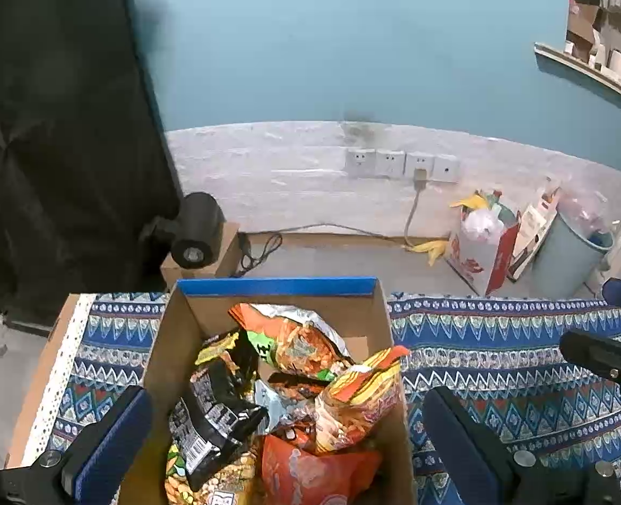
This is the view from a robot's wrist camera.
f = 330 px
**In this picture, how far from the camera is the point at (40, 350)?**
approx. 77.8 cm

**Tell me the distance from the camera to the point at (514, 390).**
approx. 34.8 cm

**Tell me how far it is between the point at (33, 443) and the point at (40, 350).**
approx. 72.5 cm

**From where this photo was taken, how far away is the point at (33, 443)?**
approx. 26.6 cm

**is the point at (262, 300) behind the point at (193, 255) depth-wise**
no

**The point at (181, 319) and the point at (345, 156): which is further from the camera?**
the point at (345, 156)

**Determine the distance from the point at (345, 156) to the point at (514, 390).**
approx. 71.9 cm

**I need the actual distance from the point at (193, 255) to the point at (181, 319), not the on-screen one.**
approx. 52.2 cm

